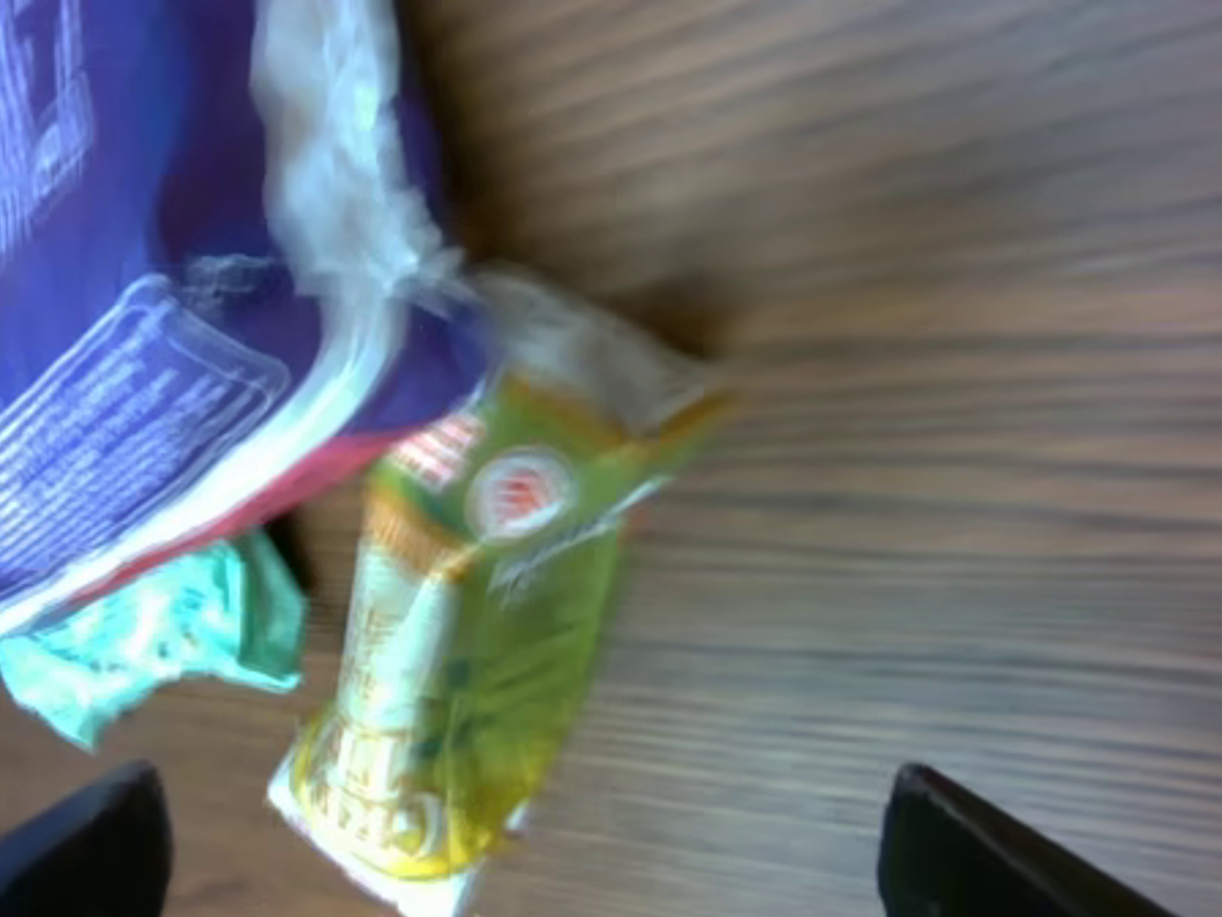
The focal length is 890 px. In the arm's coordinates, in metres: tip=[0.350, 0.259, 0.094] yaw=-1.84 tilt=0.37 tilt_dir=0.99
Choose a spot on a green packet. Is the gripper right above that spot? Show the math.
Green packet: pixel (205, 618)
Where the gripper would land: (695, 509)
Error right in the picture ≈ -0.107 m
Error up in the picture ≈ -0.032 m
Picture right, in the arm's axes = (cos(yaw), sin(yaw)) = (cos(-1.84), sin(-1.84)) = (-0.266, -0.964)
Picture up, in the arm's axes = (-sin(yaw), cos(yaw)) = (0.964, -0.266)
Move = error right × picture right + error up × picture up = -0.107 × (-0.266, -0.964) + (-0.032) × (0.964, -0.266) = (-0.002, 0.112) m
Goal = tip + move = (0.350, 0.259) + (-0.002, 0.112) = (0.348, 0.371) m
Distance to move = √((-0.002)² + 0.112²) = 0.112 m
Lined up (within 0.02 m)? 0.112 ≥ 0.02, so no
